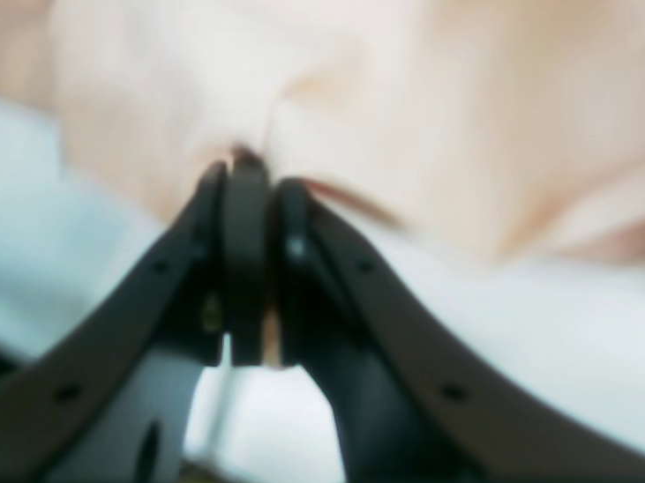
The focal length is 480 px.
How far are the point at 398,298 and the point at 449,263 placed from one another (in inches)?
4.03

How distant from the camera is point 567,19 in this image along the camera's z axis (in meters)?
0.17

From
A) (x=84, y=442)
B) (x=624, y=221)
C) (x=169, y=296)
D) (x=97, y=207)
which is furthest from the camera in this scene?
(x=97, y=207)

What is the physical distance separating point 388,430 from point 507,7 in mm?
166

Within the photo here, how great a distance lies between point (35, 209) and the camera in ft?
0.78

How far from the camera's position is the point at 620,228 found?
0.525 ft

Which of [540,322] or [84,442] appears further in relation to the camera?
[540,322]

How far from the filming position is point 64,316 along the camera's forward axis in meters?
0.23

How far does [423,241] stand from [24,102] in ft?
0.69

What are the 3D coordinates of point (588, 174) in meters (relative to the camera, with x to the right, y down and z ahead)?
(0.083, -0.022, 0.162)

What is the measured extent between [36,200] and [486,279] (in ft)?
0.71

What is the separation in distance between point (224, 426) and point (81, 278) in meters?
0.10

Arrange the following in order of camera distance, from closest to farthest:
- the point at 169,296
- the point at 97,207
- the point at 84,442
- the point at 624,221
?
the point at 84,442 < the point at 169,296 < the point at 624,221 < the point at 97,207

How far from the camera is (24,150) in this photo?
0.24 meters

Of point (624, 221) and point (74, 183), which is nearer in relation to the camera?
point (624, 221)

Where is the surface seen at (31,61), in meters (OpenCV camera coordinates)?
(-0.141, -0.087, 0.215)

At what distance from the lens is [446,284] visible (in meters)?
0.18

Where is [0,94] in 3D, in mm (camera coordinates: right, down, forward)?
(-170, -78, 234)

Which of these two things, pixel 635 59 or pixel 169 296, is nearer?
pixel 169 296

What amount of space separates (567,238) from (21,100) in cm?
25.3

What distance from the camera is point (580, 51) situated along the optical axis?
0.555ft

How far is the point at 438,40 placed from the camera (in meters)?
0.17

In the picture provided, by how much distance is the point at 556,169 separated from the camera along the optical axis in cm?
16.5
